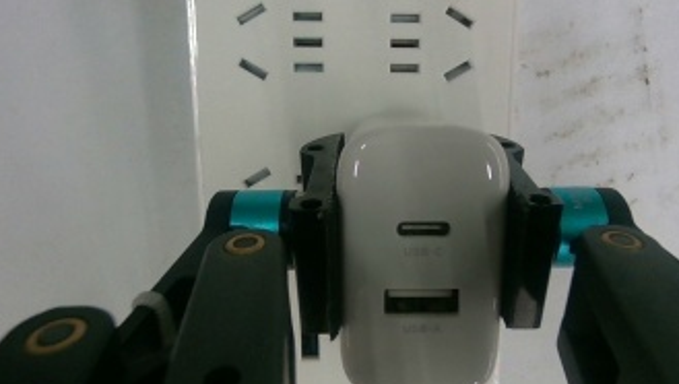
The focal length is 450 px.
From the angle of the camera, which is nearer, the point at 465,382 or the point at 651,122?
the point at 465,382

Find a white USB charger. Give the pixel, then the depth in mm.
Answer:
(422,261), 87 mm

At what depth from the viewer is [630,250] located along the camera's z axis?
6.7 centimetres

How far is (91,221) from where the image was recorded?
155 mm

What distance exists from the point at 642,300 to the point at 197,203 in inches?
5.16

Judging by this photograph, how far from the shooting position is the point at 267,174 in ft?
0.40

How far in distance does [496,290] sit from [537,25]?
9.9cm

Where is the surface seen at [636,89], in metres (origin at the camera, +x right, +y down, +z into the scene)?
(0.102, -0.035, 0.147)

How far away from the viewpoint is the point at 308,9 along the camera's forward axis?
0.379 feet

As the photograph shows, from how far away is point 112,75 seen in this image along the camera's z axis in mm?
147

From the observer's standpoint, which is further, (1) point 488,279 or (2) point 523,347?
(2) point 523,347

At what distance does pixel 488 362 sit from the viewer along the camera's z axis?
9.2cm

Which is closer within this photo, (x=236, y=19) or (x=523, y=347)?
(x=236, y=19)

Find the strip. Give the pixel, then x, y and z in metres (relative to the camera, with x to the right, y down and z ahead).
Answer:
(347, 65), at (0.002, -0.033, 0.118)

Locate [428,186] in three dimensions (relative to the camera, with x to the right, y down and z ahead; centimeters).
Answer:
(1.7, -0.1, 8.5)

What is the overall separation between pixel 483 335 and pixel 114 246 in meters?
0.12

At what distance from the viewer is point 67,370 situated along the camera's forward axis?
5.1cm

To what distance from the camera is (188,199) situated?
0.15 metres

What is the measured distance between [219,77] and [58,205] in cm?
7.9
